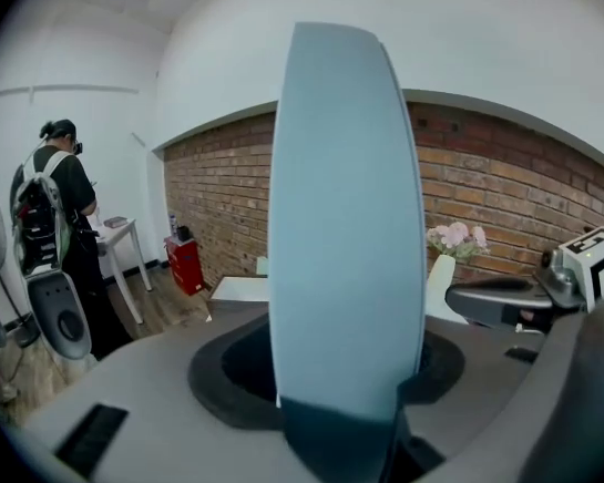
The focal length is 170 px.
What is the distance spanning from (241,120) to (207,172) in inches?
18.61

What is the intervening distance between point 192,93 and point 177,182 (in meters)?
0.88

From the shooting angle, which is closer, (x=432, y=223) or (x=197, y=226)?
(x=432, y=223)

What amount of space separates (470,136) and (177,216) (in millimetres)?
2253

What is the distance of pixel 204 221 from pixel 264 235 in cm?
67.5

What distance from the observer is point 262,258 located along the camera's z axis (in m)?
0.98

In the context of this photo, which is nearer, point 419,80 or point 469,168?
point 419,80

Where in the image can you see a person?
[75, 180]

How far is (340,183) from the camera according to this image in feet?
0.20

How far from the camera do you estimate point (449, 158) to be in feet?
1.28

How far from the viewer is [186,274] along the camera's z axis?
4.825 feet

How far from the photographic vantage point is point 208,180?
3.583ft

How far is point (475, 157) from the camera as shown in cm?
33.7

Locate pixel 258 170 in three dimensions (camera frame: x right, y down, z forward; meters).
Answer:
(-0.234, -0.370, 0.826)

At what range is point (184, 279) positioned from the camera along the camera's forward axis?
1.47 m

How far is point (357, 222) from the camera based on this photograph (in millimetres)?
60

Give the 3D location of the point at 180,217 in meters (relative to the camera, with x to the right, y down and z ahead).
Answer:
(-1.263, -0.220, 1.552)

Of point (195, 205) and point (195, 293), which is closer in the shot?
point (195, 205)
